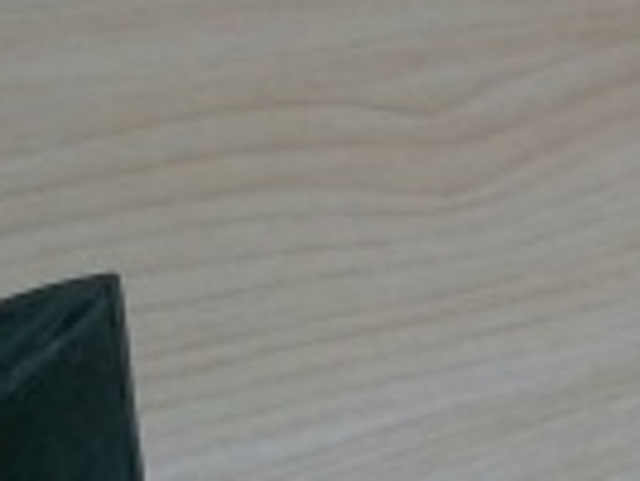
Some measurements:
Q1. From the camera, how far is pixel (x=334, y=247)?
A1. About 18.4 cm.

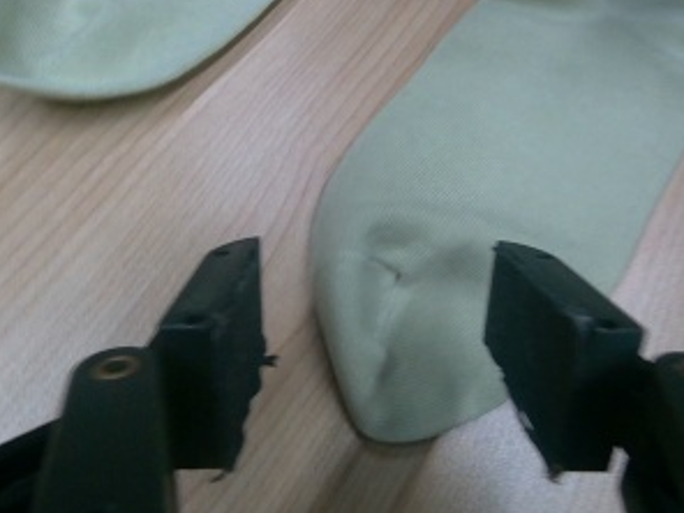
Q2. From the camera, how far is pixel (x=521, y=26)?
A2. About 16.3 cm.

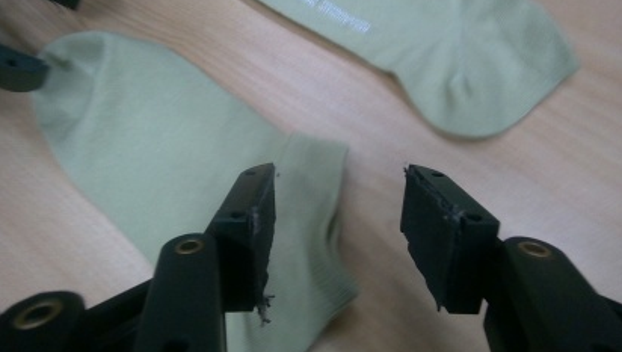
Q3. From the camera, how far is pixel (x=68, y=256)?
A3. About 14.1 cm.

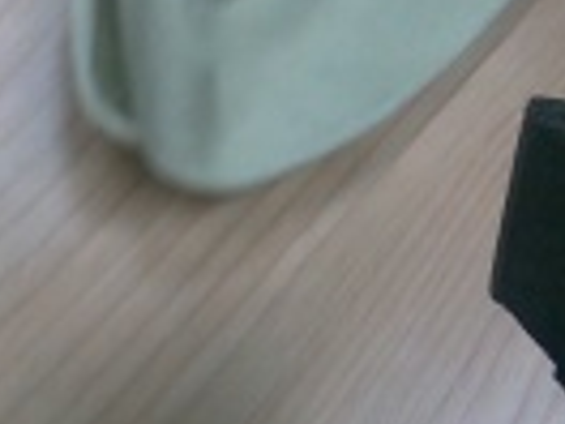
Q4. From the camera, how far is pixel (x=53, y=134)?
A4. About 15.6 cm.

